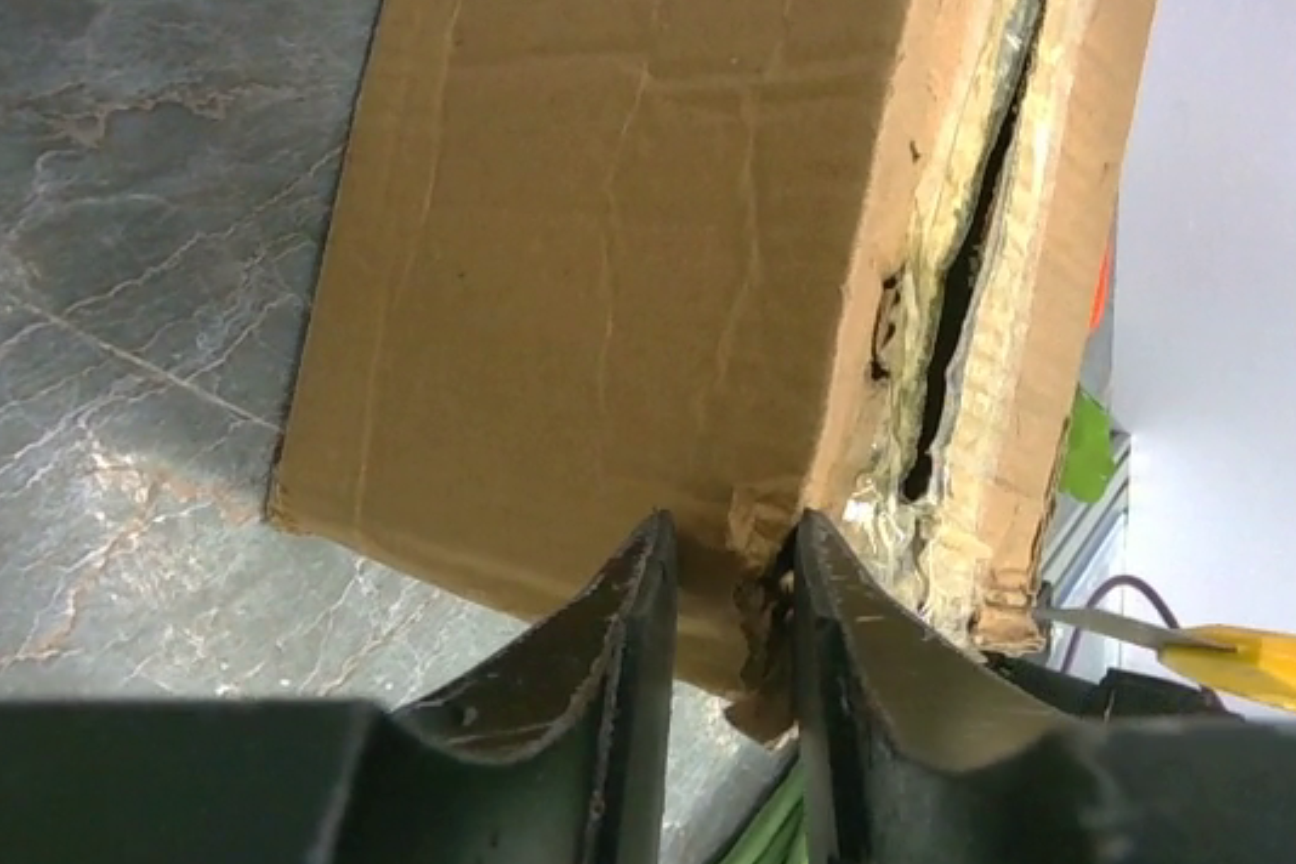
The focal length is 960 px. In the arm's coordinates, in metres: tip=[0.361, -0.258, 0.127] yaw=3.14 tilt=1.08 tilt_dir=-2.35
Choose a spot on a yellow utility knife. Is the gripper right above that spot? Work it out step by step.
Yellow utility knife: pixel (1294, 673)
Going straight down, the gripper lands at: (327, 434)
Offset right in the image: about 0.016 m
Offset up in the image: about -0.008 m
Image right, in the arm's axes = (cos(yaw), sin(yaw)) = (cos(3.14), sin(3.14)) = (-1.000, 0.002)
Image up, in the arm's axes = (-sin(yaw), cos(yaw)) = (-0.002, -1.000)
Move = offset right * image right + offset up * image up = 0.016 * (-1.000, 0.002) + (-0.008) * (-0.002, -1.000) = (-0.016, 0.008) m
Goal = tip + move = (0.361, -0.258) + (-0.016, 0.008) = (0.345, -0.250) m
Distance to move = sqrt((-0.016)^2 + 0.008^2) = 0.018 m
Lined up (within 0.02 m)? 0.018 < 0.02, so yes
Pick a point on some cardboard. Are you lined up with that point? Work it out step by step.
Cardboard: pixel (690, 78)
Going straight down, the gripper lands at: (327, 434)
Offset right in the image: about 0.013 m
Offset up in the image: about 0.071 m
Image right, in the arm's axes = (cos(yaw), sin(yaw)) = (cos(3.14), sin(3.14)) = (-1.000, 0.002)
Image up, in the arm's axes = (-sin(yaw), cos(yaw)) = (-0.002, -1.000)
Move = offset right * image right + offset up * image up = 0.013 * (-1.000, 0.002) + 0.071 * (-0.002, -1.000) = (-0.013, -0.071) m
Goal = tip + move = (0.361, -0.258) + (-0.013, -0.071) = (0.348, -0.329) m
Distance to move = sqrt((-0.013)^2 + (-0.071)^2) = 0.072 m
Lined up (within 0.02 m)? 0.072 >= 0.02, so no
